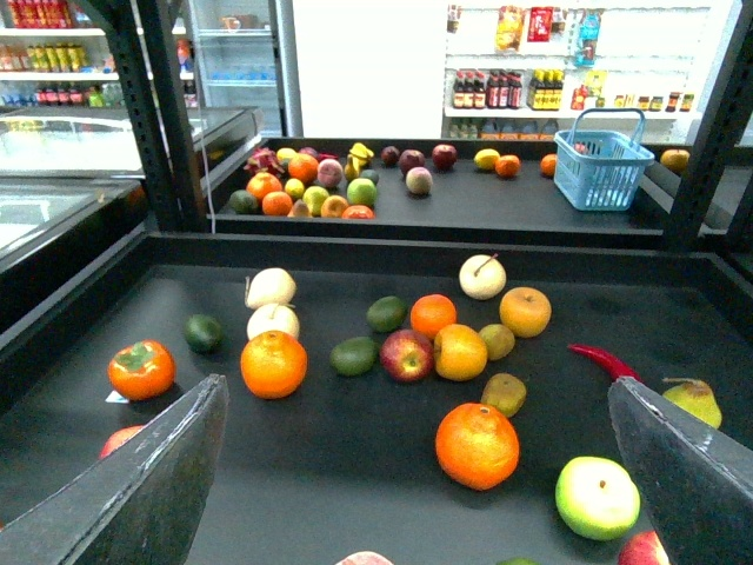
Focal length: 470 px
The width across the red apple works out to 7.9 cm.
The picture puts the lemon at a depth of 70.7 cm.
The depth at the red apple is 70.8 cm.
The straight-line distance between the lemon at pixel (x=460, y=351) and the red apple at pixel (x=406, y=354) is 8.2 cm.
